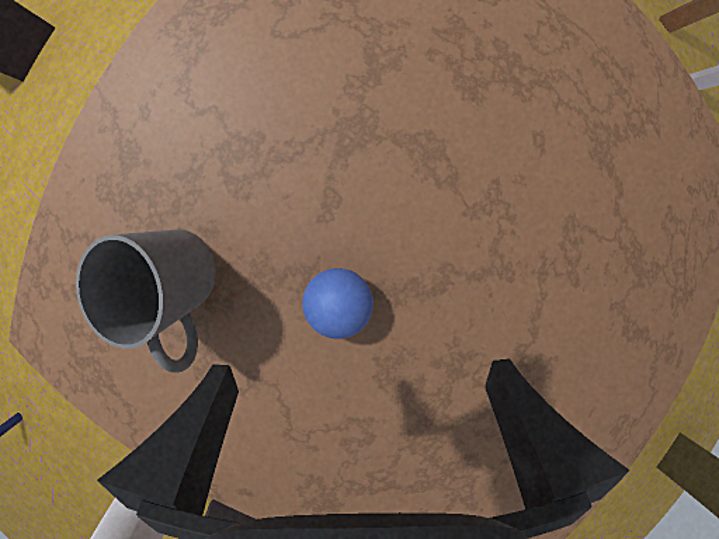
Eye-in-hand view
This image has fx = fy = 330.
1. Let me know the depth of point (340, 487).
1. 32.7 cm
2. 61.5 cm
1
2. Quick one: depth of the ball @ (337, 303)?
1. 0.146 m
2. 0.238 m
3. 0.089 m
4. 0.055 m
2
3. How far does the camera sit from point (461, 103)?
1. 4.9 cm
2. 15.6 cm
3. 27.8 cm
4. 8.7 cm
3
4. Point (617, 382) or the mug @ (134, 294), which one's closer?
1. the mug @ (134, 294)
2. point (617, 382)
1
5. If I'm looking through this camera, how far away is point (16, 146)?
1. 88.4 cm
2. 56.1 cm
1
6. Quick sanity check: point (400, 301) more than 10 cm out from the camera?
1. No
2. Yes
2
